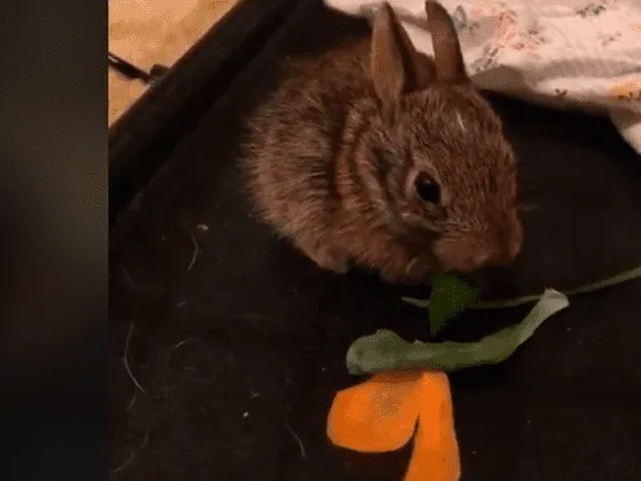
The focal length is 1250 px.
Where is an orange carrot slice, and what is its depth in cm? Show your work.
Position in the image: (375, 412)
Edge pixels: (331, 440), (419, 383)
Apparent span = √((419 - 331)² + (440 - 383)²) = 105 px
Physical span ≈ 3.6 cm
Depth = focal length × physical span / apparent span = 1250 × 3.6 / 105 = 42.9 cm
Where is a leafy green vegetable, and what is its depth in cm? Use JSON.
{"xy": [536, 297], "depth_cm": 44.1}
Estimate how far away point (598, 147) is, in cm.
45.1
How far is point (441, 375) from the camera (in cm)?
43.5
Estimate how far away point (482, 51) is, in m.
0.442
